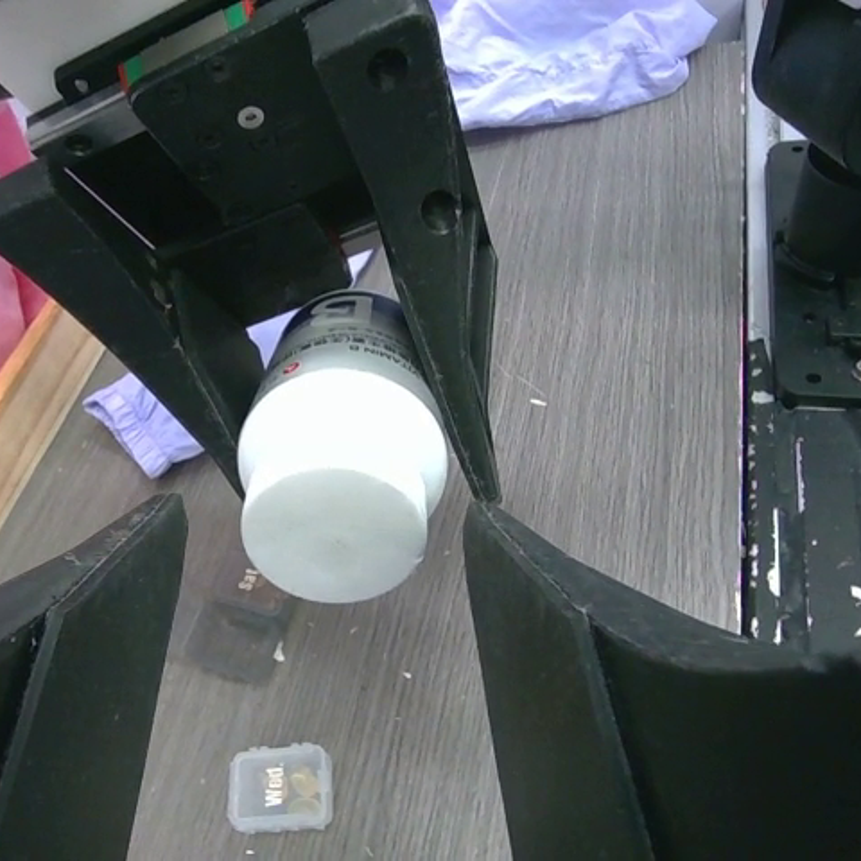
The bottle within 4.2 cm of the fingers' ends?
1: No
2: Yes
2

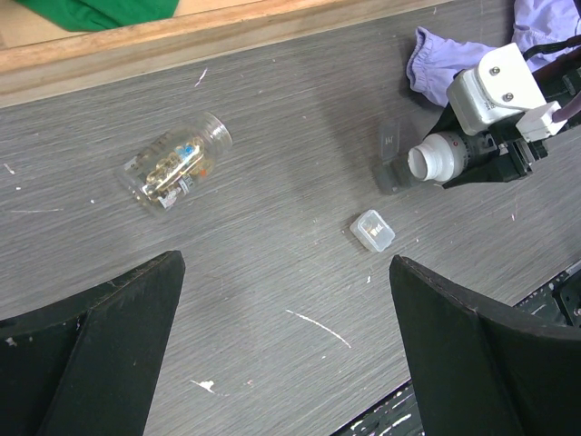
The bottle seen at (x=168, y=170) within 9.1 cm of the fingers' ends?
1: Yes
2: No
2

